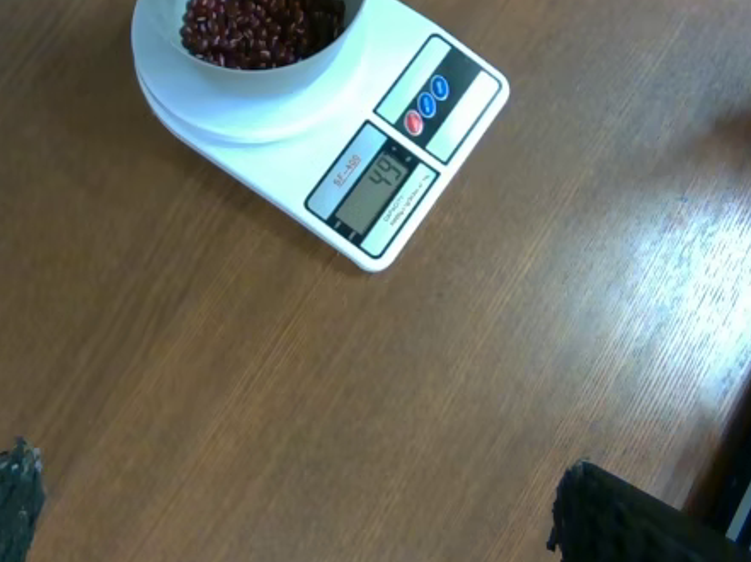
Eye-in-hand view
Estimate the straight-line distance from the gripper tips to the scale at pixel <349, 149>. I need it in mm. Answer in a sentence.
The gap from the gripper tips to the scale at pixel <349, 149> is around 265 mm.
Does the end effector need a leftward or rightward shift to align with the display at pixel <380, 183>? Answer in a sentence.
Aligning the TCP with the display at pixel <380, 183> requires a shift to the right.
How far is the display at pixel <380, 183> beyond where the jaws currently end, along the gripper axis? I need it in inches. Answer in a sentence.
Only counting the approach direction, the display at pixel <380, 183> is forward of the fingertip plane by 10.0 in.
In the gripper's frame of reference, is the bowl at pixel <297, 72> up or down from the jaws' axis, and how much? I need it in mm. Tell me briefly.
It's 48 mm up in the gripper's frame.
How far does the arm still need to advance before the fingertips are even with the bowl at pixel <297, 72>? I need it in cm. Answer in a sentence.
The forward offset of the bowl at pixel <297, 72> from the gripper's fingertips along the gripper's axis is 23.7 cm.
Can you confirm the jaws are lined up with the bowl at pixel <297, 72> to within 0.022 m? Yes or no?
no
